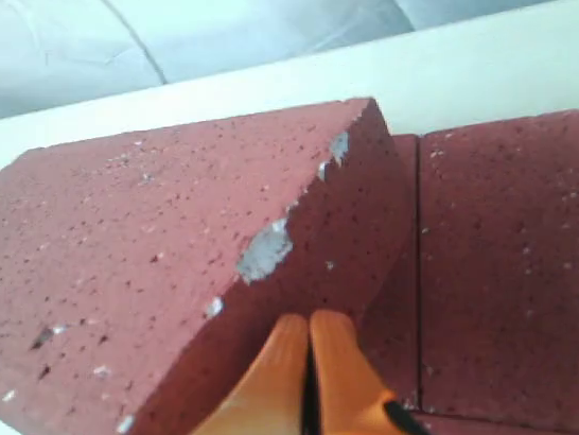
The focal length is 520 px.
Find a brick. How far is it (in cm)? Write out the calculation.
Pixel: (539, 222)
Endpoints: (537, 118), (537, 425)
Size in the image = 425 - 118 = 307 px
Physical size ~ 11.2 cm
Depth = focal length * physical size / size in the image = 520 * 11.2 / 307 = 19.0 cm
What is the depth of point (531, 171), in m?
0.200
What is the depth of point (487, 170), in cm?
20.8
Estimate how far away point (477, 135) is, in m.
0.213
